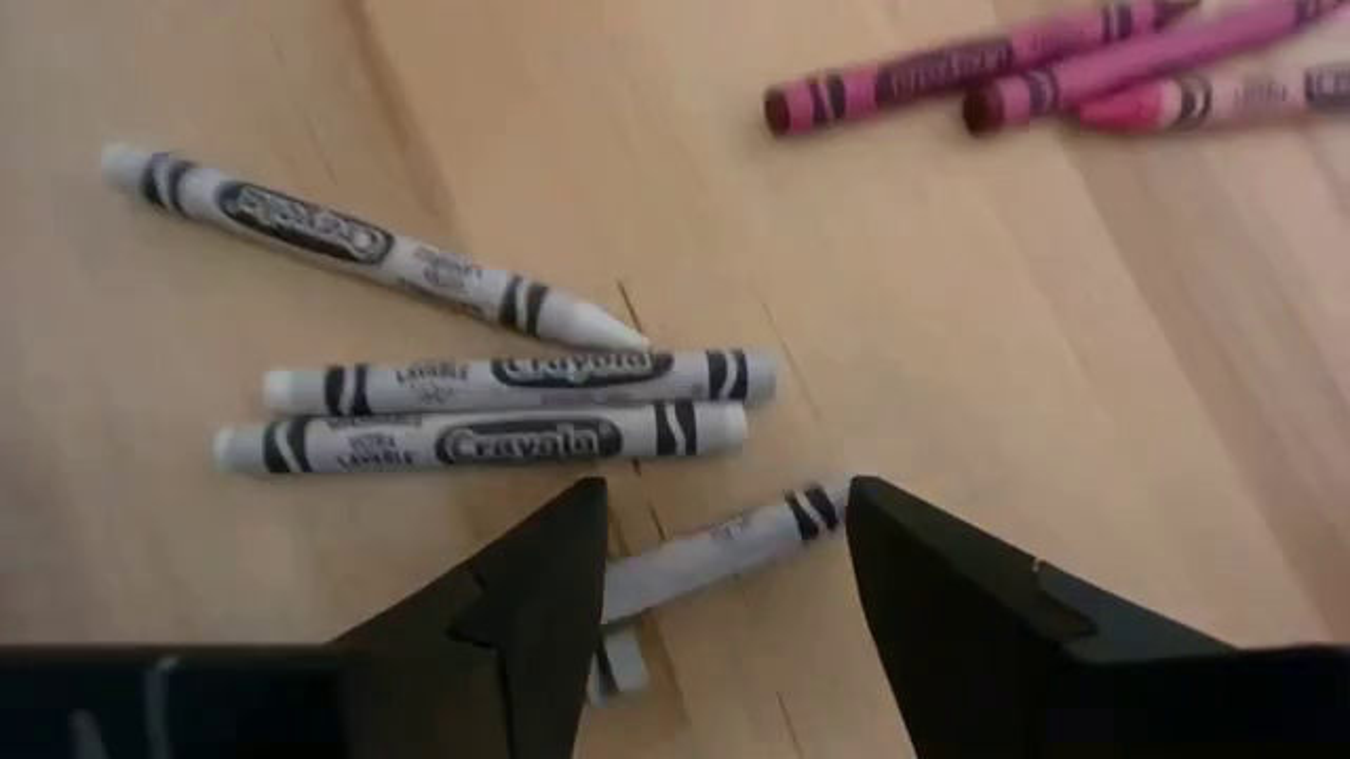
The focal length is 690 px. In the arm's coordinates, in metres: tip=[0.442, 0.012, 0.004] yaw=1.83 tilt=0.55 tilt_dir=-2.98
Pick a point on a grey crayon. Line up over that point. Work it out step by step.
Grey crayon: pixel (718, 553)
Going straight down, the gripper lands at: (735, 500)
Error right in the image ≈ -0.003 m
Error up in the image ≈ -0.008 m
Image right, in the arm's axes = (cos(yaw), sin(yaw)) = (cos(1.83), sin(1.83)) = (-0.256, 0.967)
Image up, in the arm's axes = (-sin(yaw), cos(yaw)) = (-0.967, -0.256)
Move = error right × image right + error up × image up = -0.003 × (-0.256, 0.967) + (-0.008) × (-0.967, -0.256) = (0.009, -0.001) m
Target = tip + move = (0.442, 0.012) + (0.009, -0.001) = (0.451, 0.011) m
Length of the move = √(0.009² + (-0.001)²) = 0.009 m
Lined up before moving (within 0.02 m)? 0.009 < 0.02, so yes
